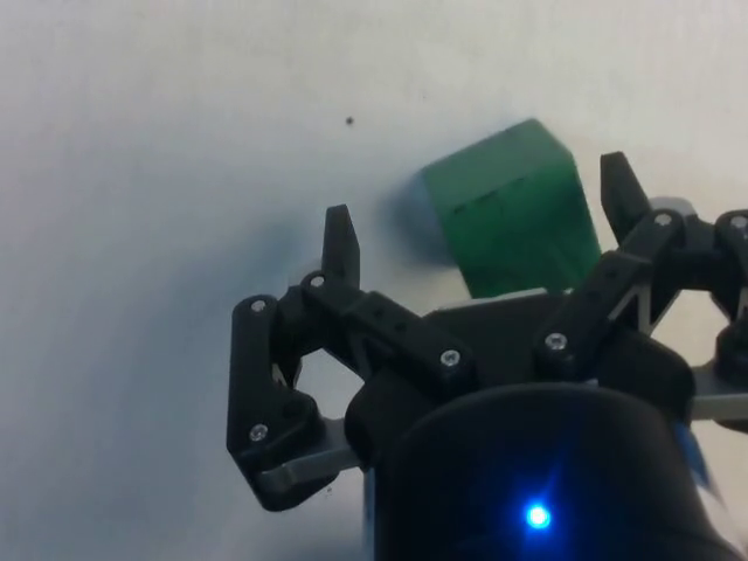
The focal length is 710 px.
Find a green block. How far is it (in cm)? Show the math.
Pixel: (507, 195)
Edge pixels: (447, 243), (582, 192)
Apparent size = √((582 − 447)² + (243 − 192)²) = 144 px
Actual size ≈ 4.8 cm
Depth = focal length × actual size ÷ apparent size = 710 × 4.8 ÷ 144 = 23.7 cm
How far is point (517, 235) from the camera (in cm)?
24.8
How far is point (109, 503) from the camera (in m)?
0.353
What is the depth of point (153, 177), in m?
0.281
